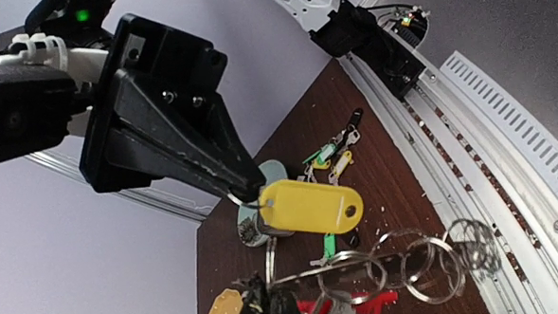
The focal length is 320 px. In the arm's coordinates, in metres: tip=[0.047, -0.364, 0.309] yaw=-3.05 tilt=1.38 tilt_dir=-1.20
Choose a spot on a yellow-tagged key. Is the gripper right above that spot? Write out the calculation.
Yellow-tagged key: pixel (293, 205)
Where the gripper would land: (520, 313)
Error right in the picture ≈ -0.003 m
Error up in the picture ≈ 0.042 m
Picture right, in the arm's axes = (cos(yaw), sin(yaw)) = (cos(-3.05), sin(-3.05)) = (-0.996, -0.091)
Picture up, in the arm's axes = (-sin(yaw), cos(yaw)) = (0.091, -0.996)
Move = error right * picture right + error up * picture up = -0.003 * (-0.996, -0.091) + 0.042 * (0.091, -0.996) = (0.007, -0.042) m
New position = tip + move = (0.047, -0.364) + (0.007, -0.042) = (0.054, -0.406) m
Distance to move = sqrt(0.007^2 + (-0.042)^2) = 0.043 m
Lined up (within 0.02 m)? 0.043 >= 0.02, so no
